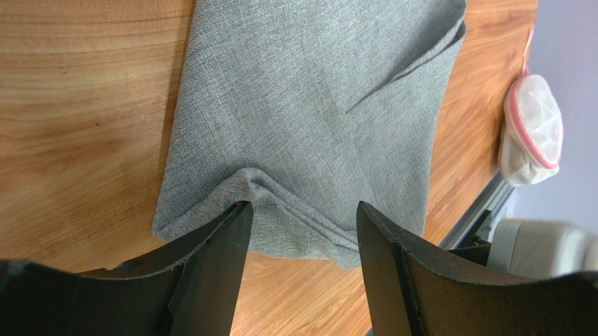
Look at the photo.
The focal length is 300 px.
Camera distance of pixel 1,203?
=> 0.096 meters
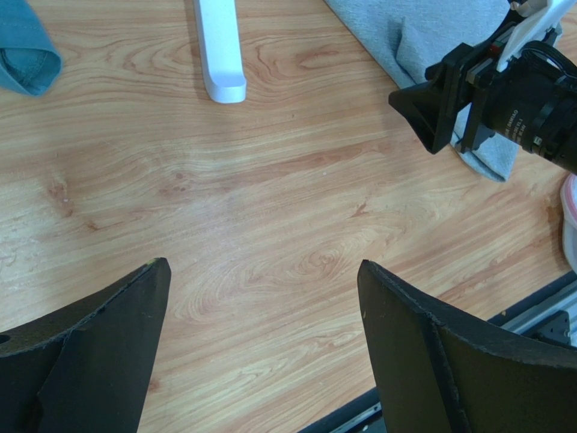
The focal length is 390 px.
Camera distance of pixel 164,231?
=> 0.317 meters
